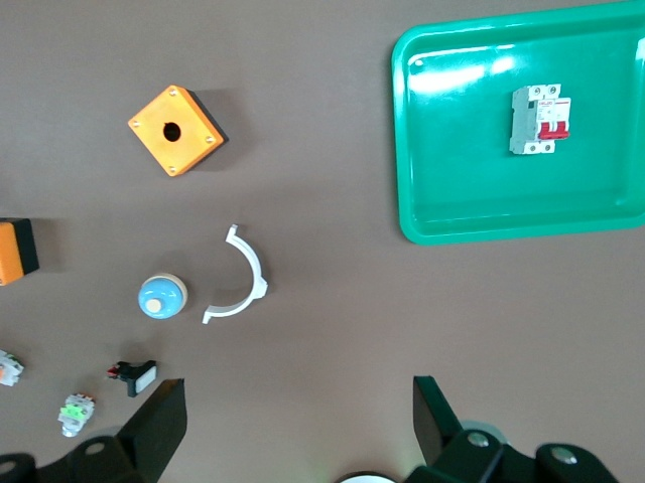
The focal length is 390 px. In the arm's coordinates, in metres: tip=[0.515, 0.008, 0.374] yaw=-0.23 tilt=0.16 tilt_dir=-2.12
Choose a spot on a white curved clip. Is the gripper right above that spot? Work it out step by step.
White curved clip: pixel (260, 286)
Going straight down, the gripper lands at: (327, 213)
Error right in the picture ≈ -0.095 m
Error up in the picture ≈ -0.100 m
Picture right, in the arm's axes = (cos(yaw), sin(yaw)) = (cos(-0.23), sin(-0.23)) = (0.974, -0.228)
Picture up, in the arm's axes = (-sin(yaw), cos(yaw)) = (0.228, 0.974)
Move = error right × picture right + error up × picture up = -0.095 × (0.974, -0.228) + (-0.100) × (0.228, 0.974) = (-0.115, -0.076) m
New position = tip + move = (0.515, 0.008) + (-0.115, -0.076) = (0.400, -0.068) m
Distance to move = √((-0.115)² + (-0.076)²) = 0.138 m
Lined up (within 0.02 m)? 0.138 ≥ 0.02, so no
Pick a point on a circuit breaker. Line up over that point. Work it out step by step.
Circuit breaker: pixel (540, 113)
Going straight down, the gripper lands at: (327, 213)
Error right in the picture ≈ 0.242 m
Error up in the picture ≈ 0.123 m
Picture right, in the arm's axes = (cos(yaw), sin(yaw)) = (cos(-0.23), sin(-0.23)) = (0.974, -0.228)
Picture up, in the arm's axes = (-sin(yaw), cos(yaw)) = (0.228, 0.974)
Move = error right × picture right + error up × picture up = 0.242 × (0.974, -0.228) + 0.123 × (0.228, 0.974) = (0.264, 0.065) m
New position = tip + move = (0.515, 0.008) + (0.264, 0.065) = (0.779, 0.073) m
Distance to move = √(0.264² + 0.065²) = 0.272 m
Lined up already (within 0.02 m)? 0.272 ≥ 0.02, so no
